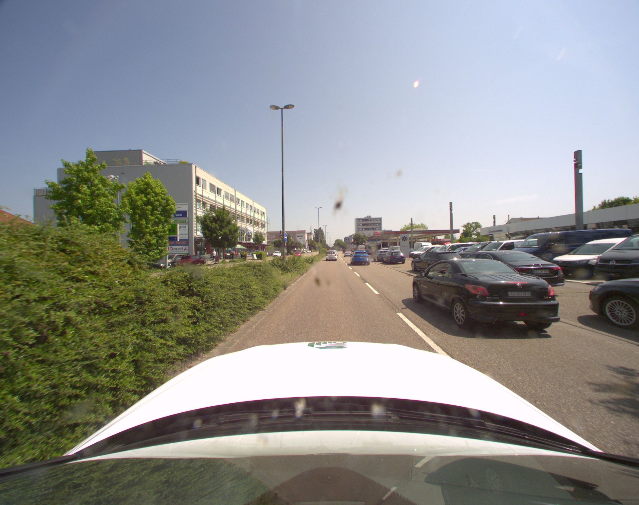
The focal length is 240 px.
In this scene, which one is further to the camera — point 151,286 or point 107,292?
point 151,286

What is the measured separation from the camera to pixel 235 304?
452 cm

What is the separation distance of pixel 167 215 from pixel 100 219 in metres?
5.19

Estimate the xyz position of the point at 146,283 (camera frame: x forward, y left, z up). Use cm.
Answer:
(257, 191, -34)

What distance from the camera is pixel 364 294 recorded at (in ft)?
28.4

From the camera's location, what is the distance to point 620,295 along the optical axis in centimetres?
474

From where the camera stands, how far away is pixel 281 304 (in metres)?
6.99

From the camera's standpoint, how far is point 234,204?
48720 millimetres

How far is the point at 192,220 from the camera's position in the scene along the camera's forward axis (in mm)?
34479

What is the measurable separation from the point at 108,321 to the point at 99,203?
16.3 meters

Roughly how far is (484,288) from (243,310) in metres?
4.58

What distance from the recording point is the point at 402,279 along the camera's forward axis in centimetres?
1326

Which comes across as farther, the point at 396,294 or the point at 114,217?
the point at 114,217

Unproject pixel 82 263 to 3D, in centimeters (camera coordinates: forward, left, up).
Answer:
(216, 218, -11)

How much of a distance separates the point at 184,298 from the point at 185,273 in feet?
1.49

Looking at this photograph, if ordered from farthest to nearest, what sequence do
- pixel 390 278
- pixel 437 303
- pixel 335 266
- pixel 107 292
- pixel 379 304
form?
pixel 335 266
pixel 390 278
pixel 379 304
pixel 437 303
pixel 107 292

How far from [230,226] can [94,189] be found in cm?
1674

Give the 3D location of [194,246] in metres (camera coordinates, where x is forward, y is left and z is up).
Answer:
(34.79, 18.84, 0.61)

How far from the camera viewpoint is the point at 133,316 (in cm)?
237

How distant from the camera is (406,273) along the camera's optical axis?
1654 cm

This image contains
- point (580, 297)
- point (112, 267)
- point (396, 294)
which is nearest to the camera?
point (112, 267)

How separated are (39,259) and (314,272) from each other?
1565 centimetres

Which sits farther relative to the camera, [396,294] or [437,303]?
[396,294]
